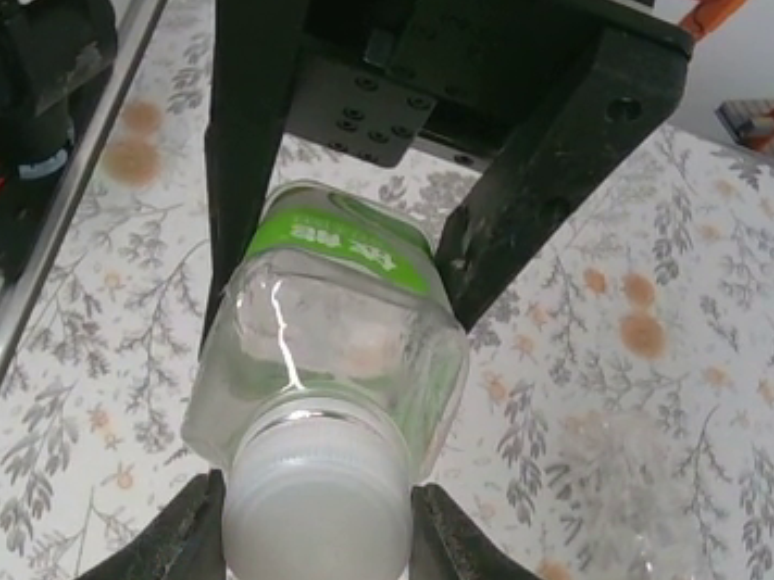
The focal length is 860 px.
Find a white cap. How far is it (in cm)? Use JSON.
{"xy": [318, 513], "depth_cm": 13.7}
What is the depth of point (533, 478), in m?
0.591
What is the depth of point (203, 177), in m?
0.613
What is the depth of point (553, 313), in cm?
65.1
